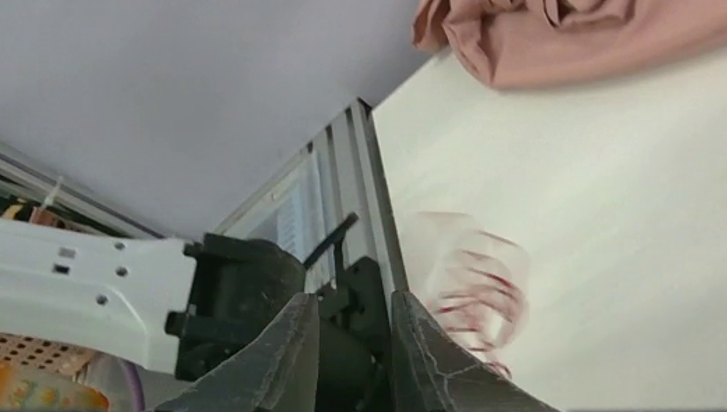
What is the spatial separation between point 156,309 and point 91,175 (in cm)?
40.6

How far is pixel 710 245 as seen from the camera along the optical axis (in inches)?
11.57

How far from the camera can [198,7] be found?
21.81 inches

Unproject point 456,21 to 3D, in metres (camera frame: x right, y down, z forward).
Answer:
(0.077, -0.151, 0.502)

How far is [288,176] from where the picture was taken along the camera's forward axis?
26.12 inches

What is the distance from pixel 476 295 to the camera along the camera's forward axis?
1.270 ft

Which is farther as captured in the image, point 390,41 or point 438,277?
point 390,41

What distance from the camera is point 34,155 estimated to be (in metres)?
0.638

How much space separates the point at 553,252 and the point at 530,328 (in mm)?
49

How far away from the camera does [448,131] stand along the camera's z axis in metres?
0.492

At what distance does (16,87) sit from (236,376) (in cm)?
60.2

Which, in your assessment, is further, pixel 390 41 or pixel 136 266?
pixel 390 41

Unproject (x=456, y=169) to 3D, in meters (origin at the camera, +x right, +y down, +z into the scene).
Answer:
(0.071, -0.027, 0.462)

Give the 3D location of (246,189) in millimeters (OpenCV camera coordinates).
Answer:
(-137, -19, 705)

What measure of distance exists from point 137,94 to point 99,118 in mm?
50

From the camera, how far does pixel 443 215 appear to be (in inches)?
17.67

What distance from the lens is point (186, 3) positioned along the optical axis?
55.0 centimetres

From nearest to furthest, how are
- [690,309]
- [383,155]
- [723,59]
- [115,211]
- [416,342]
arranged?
[416,342], [690,309], [723,59], [383,155], [115,211]

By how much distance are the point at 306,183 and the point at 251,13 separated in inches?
6.73

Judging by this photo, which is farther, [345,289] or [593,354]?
[345,289]

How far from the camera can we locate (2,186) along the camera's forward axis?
24.41 inches

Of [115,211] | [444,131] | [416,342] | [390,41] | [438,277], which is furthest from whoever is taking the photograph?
[115,211]

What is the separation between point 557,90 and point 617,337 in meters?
0.190
